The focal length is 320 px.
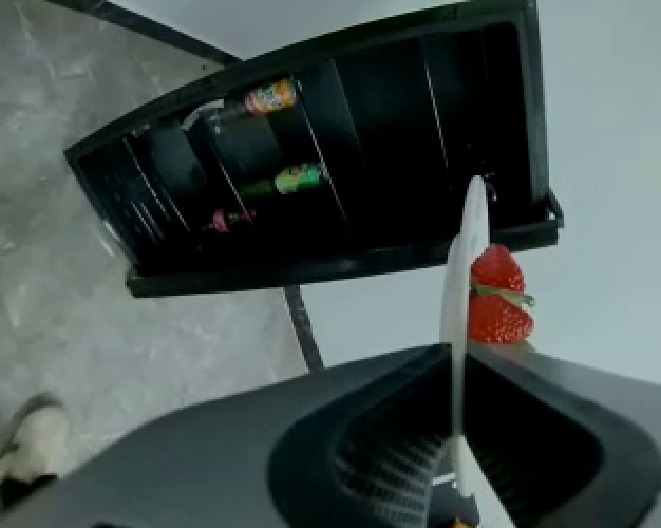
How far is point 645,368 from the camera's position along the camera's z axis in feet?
3.018

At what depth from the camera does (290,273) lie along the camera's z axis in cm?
67.2

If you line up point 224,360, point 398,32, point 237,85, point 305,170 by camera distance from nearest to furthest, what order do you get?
point 398,32, point 237,85, point 305,170, point 224,360

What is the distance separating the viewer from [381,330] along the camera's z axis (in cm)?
132.4

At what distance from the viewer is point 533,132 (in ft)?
1.281

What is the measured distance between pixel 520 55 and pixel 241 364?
4.354ft

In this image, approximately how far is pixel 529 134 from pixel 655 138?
2.939 feet

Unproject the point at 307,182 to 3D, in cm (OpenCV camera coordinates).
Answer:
(-6.0, -19.0, 77.2)

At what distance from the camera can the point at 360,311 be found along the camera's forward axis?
4.380ft

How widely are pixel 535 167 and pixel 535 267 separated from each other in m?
0.738

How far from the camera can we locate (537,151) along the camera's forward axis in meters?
0.408

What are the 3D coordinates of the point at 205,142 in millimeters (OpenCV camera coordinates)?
(-318, -279, 779)

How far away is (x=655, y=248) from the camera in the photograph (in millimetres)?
780

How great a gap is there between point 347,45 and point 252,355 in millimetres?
1208

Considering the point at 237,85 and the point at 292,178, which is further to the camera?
the point at 292,178

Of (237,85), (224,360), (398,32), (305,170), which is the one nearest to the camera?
(398,32)

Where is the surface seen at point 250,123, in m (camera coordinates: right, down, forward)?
(-0.209, -0.325, 0.757)

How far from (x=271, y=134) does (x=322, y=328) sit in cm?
88.7

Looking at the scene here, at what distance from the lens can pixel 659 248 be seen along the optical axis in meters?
0.772

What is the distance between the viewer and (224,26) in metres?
0.913

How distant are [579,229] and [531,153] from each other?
0.745m

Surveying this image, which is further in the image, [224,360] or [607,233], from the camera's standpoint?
[224,360]

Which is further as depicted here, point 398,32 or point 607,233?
point 607,233
